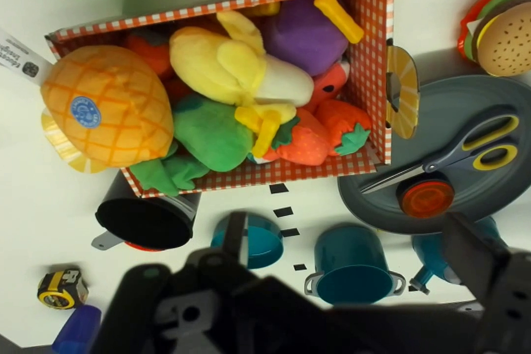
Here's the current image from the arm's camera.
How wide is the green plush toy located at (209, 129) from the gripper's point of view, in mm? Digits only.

77

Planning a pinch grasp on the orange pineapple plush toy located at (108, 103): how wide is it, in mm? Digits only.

81

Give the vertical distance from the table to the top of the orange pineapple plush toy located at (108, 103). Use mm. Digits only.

158

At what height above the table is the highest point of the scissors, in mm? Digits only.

25

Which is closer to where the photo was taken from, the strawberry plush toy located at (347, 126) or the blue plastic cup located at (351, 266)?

strawberry plush toy

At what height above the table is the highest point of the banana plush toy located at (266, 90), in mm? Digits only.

116

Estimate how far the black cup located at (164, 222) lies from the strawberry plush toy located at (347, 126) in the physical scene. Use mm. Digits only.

259

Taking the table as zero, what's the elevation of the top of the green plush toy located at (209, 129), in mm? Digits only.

130

